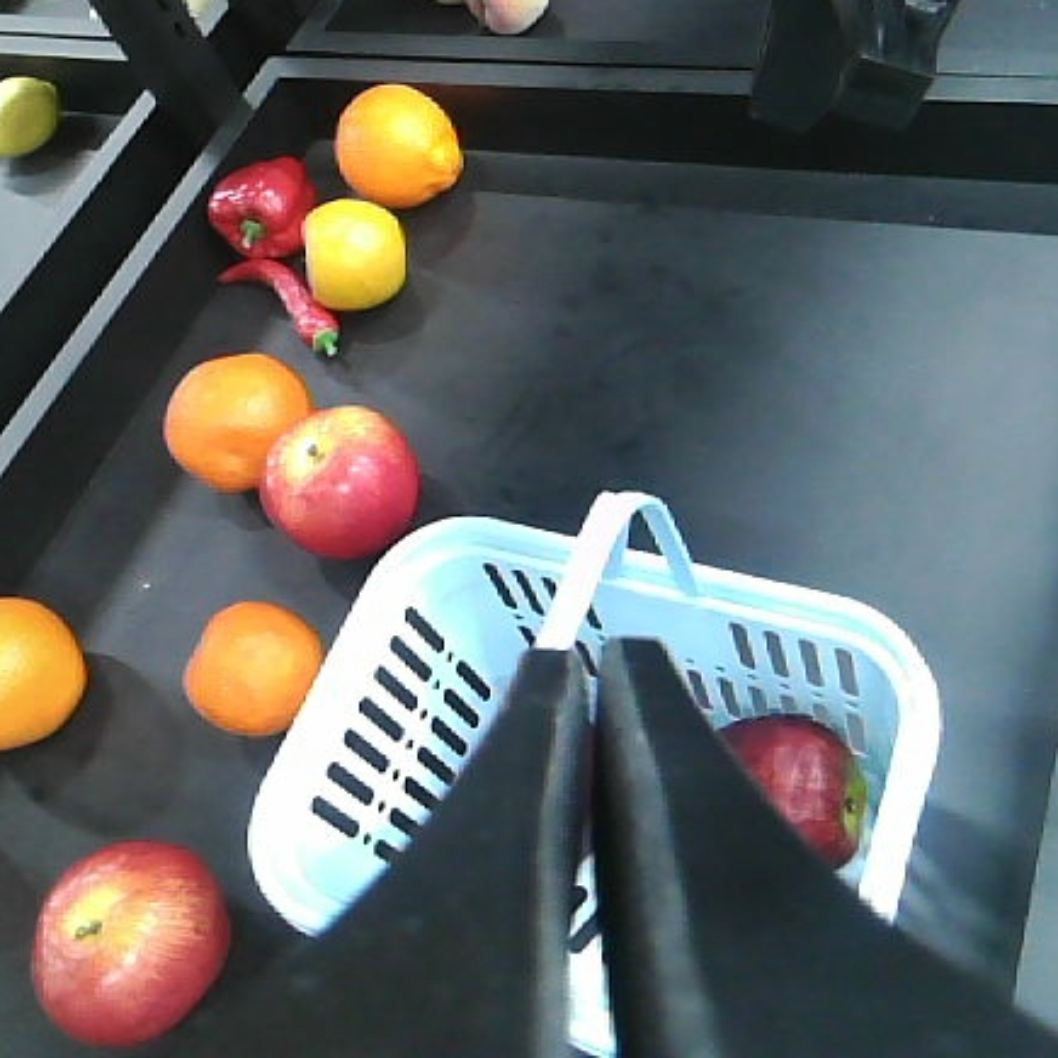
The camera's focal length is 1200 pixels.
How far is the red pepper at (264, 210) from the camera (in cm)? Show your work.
Actual span ≈ 8.5 cm
Edge pixels: (211, 224), (317, 197)
Span in pixels = √((317 − 211)² + (224 − 197)²) = 109 px
Distance = focal length × actual span / span in pixels = 1200 × 8.5 / 109 = 93.6 cm
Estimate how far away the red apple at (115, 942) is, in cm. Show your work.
Actual span ≈ 9.4 cm
Edge pixels: (35, 942), (229, 942)
Span in pixels = 229 − 35 = 194 px
Distance = focal length × actual span / span in pixels = 1200 × 9.4 / 194 = 58.1 cm
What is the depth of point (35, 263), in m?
0.961
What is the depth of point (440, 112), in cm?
95.1
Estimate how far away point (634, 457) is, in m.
0.773
